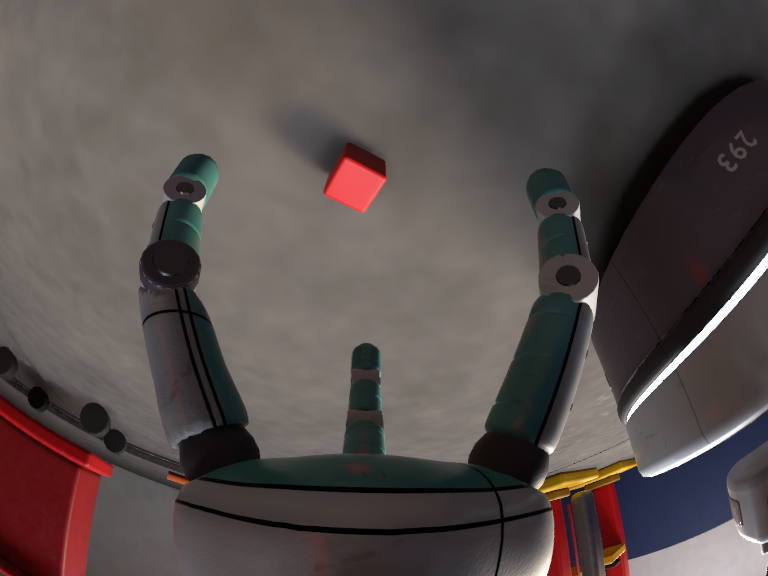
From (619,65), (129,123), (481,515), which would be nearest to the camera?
(481,515)

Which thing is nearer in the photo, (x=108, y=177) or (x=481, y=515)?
(x=481, y=515)

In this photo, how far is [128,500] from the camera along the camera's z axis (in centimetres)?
336.9

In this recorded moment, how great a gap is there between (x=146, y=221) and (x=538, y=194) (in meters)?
0.346

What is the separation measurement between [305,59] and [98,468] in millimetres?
1446

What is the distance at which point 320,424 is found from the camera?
2.081 feet

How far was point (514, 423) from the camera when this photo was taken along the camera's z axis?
0.158ft

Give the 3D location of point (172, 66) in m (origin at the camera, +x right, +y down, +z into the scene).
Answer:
(-0.163, -0.170, 0.156)

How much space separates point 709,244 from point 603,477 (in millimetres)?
3350

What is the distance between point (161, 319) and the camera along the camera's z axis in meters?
0.050

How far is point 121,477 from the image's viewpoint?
11.656 ft

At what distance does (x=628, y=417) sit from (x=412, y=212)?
0.334 metres

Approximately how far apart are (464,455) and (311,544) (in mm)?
1041

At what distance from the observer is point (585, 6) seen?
126 mm

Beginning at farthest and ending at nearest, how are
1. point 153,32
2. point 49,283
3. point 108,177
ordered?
point 49,283, point 108,177, point 153,32

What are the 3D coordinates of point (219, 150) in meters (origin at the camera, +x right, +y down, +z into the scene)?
(-0.136, -0.113, 0.215)

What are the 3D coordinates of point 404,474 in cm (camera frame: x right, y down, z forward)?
(0.2, 2.3, 3.3)

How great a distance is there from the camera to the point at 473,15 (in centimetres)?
14.7

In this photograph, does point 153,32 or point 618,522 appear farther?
point 618,522

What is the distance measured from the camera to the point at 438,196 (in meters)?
0.254

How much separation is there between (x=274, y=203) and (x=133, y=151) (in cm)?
15.3

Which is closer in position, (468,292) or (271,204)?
(271,204)

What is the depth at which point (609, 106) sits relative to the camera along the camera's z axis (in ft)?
0.595
